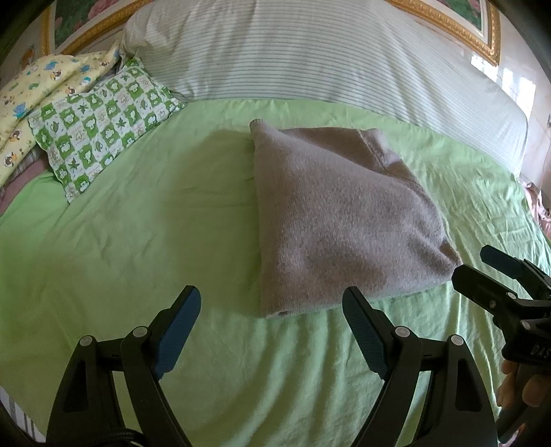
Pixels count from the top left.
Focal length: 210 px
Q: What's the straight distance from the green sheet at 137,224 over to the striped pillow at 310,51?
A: Just about 46.2 cm.
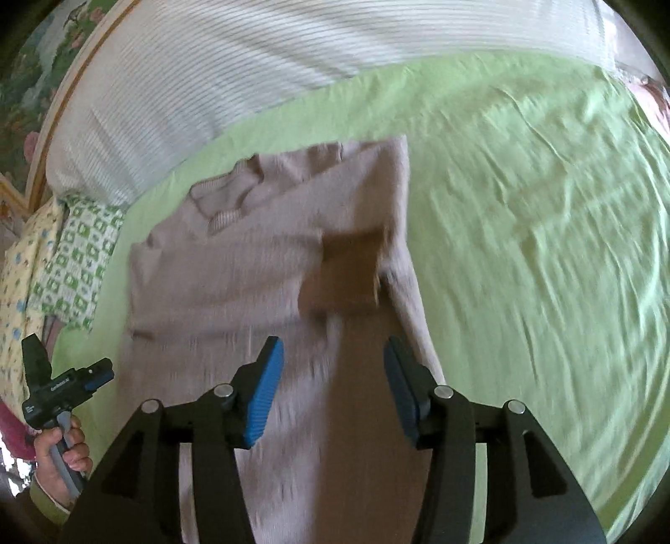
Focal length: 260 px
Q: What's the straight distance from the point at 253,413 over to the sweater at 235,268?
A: Just about 21.7 cm.
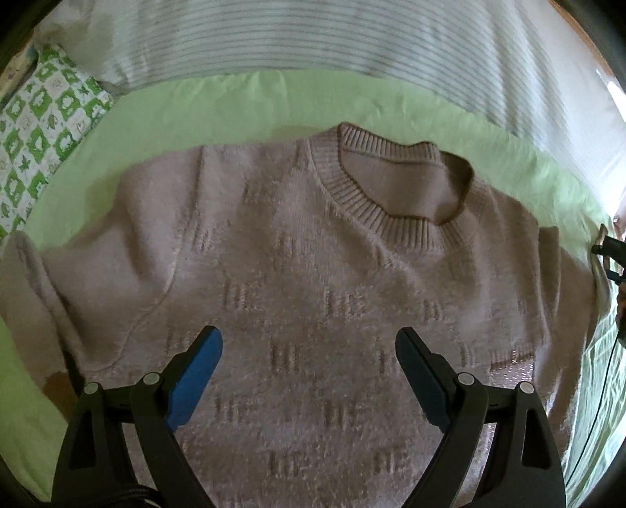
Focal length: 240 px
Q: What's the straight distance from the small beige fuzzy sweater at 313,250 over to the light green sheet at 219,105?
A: Just about 19.1 cm.
